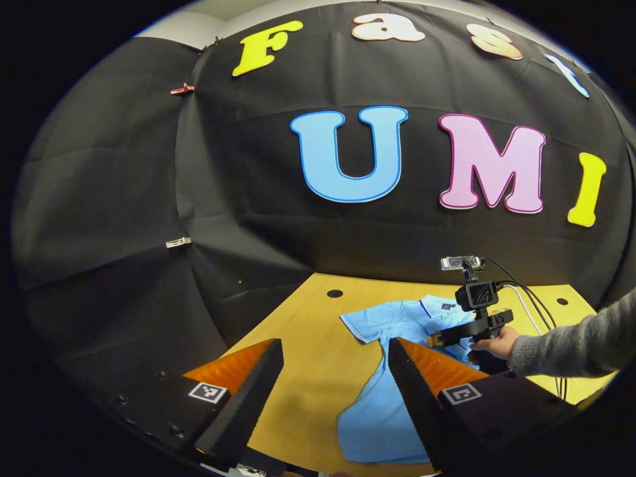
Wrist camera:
How far is point <157, 294> from me, looking through this camera, in inches? 21.9
camera to the table located at <312, 355> distance pls
In inches, please. 17.3
What is the distance between the camera and point <272, 255>, in inches? 32.8
